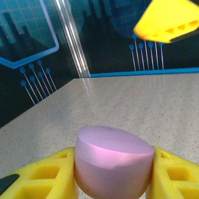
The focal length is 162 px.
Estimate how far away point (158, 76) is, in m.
0.536
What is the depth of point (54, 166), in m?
0.070
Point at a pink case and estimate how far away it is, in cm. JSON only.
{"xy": [112, 153], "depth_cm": 6.4}
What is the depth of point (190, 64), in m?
0.544
